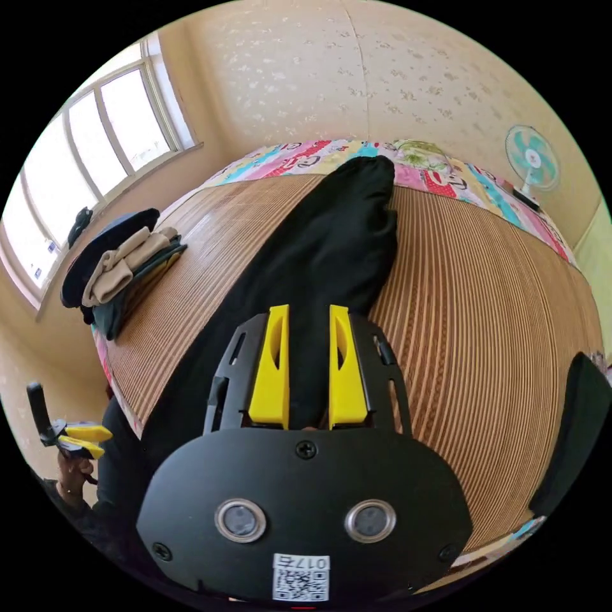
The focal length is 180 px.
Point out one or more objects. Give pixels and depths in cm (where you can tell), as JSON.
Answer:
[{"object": "pants", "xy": [331, 242], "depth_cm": 28.0}, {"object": "mat", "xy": [484, 286]}, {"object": "small fan", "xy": [532, 159]}, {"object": "window", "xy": [83, 159]}]

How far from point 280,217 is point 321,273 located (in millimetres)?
228

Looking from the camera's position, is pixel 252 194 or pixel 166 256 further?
pixel 252 194

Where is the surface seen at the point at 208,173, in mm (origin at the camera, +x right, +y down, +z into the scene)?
(-873, -1199, 1133)

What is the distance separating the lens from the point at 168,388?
0.663 feet

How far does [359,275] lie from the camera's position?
0.238 meters

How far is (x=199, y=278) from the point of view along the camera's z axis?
320 mm

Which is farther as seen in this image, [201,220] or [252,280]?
[201,220]

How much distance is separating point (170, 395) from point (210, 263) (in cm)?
26.3

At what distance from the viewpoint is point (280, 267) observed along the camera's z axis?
273 millimetres

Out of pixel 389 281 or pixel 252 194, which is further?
pixel 252 194

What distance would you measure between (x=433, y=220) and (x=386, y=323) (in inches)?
11.94

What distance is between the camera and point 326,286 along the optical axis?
24.1 cm

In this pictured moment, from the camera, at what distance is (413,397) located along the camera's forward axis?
16.0 centimetres

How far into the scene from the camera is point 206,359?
218 mm

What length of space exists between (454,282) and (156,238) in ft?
2.150

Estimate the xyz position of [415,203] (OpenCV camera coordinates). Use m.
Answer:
(0.267, -0.269, 0.354)

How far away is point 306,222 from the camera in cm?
33.3
